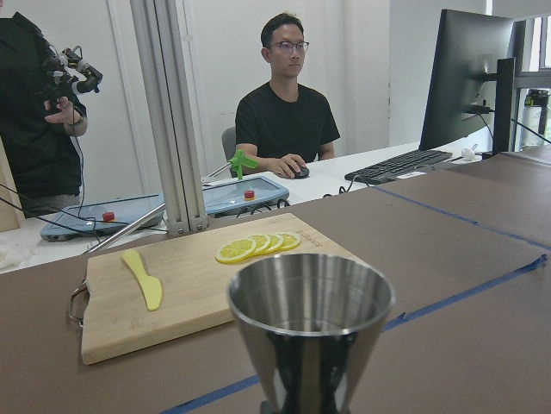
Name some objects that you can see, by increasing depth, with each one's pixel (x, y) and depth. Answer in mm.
- wooden cutting board: [117, 321]; 422 mm
- yellow plastic knife: [151, 286]; 481 mm
- yellow lemon slice: [235, 251]; 551 mm
- yellow lemon slice: [263, 241]; 566 mm
- yellow lemon slice: [276, 240]; 570 mm
- yellow lemon slice: [291, 240]; 578 mm
- red bottle cap: [108, 216]; 1005 mm
- black computer monitor: [471, 83]; 1055 mm
- black keyboard: [386, 170]; 1300 mm
- green plastic part: [239, 159]; 1305 mm
- black computer mouse: [304, 172]; 1379 mm

